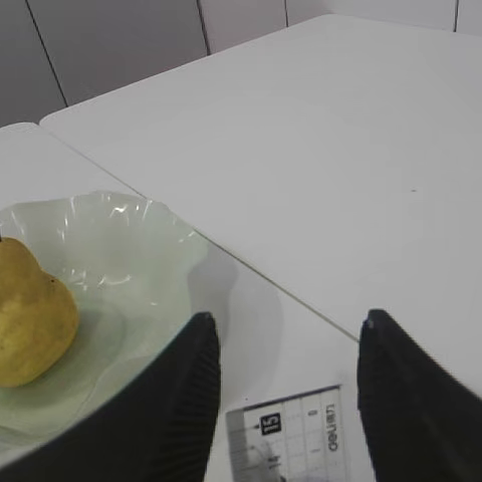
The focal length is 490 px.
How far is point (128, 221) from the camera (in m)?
0.383
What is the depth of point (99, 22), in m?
1.185
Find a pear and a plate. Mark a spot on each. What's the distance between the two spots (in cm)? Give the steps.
Pear: at (17, 317), depth ≈ 29.1 cm
Plate: at (138, 251), depth ≈ 37.8 cm
Difference across the image ≈ 5.4 cm
Depth difference = 37.8 - 29.1 = 8.7 cm
Total distance = √(difference across the image² + depth difference²) = √(5.4² + 8.7²) = 10.2 cm
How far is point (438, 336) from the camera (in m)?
0.317
